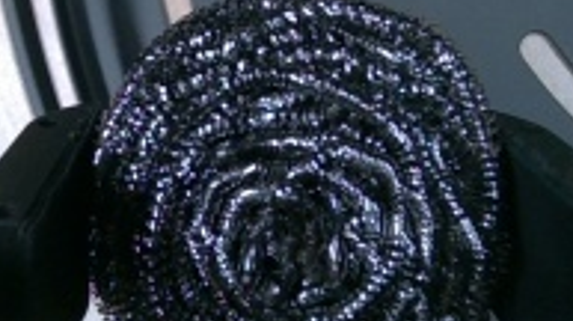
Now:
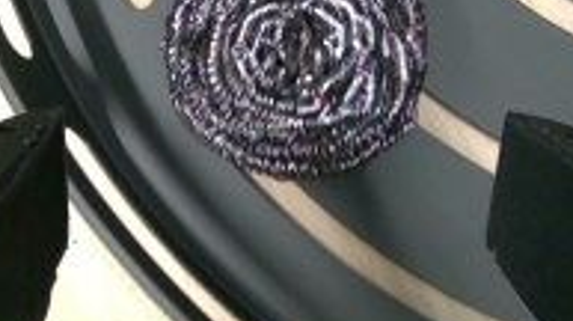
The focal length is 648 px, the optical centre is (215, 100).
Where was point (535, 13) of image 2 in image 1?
out of view
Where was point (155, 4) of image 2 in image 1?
hidden
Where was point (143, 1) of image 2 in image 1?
hidden
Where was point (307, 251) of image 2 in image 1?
out of view
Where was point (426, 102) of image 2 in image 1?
hidden
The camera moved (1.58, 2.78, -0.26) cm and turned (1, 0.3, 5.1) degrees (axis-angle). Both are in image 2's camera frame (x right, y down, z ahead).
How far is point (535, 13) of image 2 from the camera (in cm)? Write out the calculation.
In image 1: out of view, so can't triangulate
Depth by eye ≈ 16.2 cm
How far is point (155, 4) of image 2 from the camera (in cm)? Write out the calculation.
In image 1: hidden, so can't triangulate
Depth by eye ≈ 17.6 cm
